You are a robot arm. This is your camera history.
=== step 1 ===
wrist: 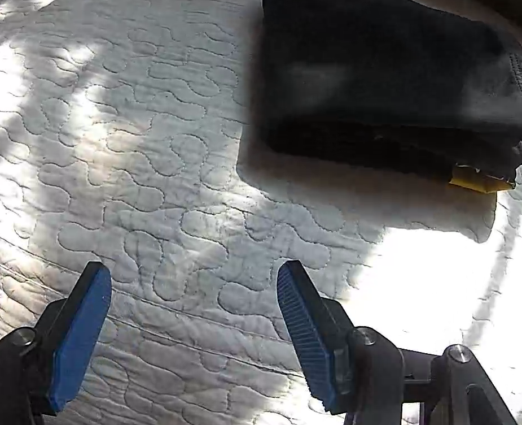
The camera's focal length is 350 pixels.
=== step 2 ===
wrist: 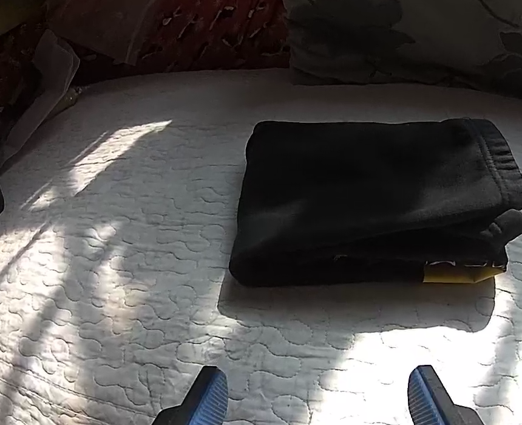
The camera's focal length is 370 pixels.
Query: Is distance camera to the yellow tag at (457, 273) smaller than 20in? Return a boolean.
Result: true
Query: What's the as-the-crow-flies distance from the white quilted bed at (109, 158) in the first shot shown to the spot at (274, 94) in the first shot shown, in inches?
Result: roughly 4.1in
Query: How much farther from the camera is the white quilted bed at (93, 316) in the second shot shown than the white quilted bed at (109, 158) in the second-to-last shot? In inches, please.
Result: 3.1in
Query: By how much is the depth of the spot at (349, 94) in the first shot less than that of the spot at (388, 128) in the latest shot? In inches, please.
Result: 3.5in
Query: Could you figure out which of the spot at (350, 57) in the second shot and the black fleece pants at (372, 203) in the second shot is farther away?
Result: the spot at (350, 57) in the second shot
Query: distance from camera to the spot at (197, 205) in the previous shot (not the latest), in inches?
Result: roughly 7.4in
